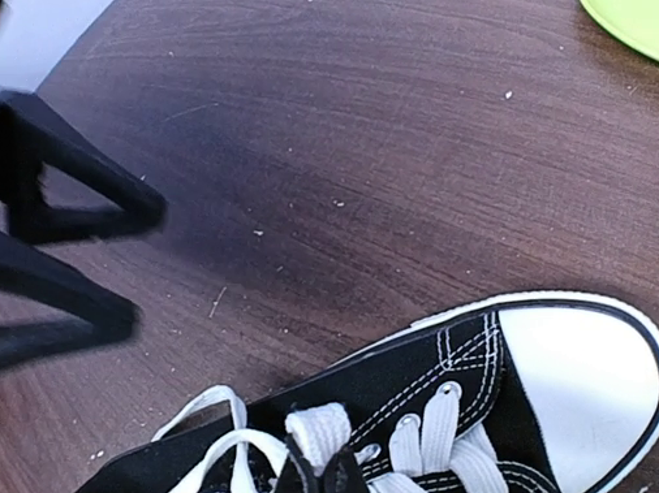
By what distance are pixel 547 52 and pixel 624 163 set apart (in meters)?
0.09

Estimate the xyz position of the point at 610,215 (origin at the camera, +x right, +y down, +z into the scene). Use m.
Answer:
(0.129, -0.013, 0.175)

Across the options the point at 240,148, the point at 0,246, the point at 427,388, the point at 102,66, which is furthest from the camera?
the point at 102,66

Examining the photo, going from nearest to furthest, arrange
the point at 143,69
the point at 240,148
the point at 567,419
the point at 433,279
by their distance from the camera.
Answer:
the point at 567,419 → the point at 433,279 → the point at 240,148 → the point at 143,69

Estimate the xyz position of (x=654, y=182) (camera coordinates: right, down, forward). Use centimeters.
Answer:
(15.7, -2.8, 17.2)

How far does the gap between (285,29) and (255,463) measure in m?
0.31

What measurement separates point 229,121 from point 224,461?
0.748 ft

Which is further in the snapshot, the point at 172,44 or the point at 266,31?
the point at 172,44

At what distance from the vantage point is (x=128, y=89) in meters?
0.37

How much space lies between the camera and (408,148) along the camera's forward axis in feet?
0.76

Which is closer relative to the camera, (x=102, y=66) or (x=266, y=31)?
(x=266, y=31)

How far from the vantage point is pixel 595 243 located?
17.3 cm

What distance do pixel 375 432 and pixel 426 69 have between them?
0.681ft

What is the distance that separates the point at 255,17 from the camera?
1.138 feet

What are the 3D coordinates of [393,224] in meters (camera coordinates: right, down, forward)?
(0.031, -0.011, 0.214)

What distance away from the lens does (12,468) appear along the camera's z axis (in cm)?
23.0

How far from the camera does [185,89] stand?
13.09 inches

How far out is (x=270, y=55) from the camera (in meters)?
0.31

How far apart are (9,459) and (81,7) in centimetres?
62.9

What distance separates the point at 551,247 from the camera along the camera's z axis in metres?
0.18

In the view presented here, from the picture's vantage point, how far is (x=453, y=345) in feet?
0.48

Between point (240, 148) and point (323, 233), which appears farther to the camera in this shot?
point (240, 148)

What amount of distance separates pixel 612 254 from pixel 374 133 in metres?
0.14
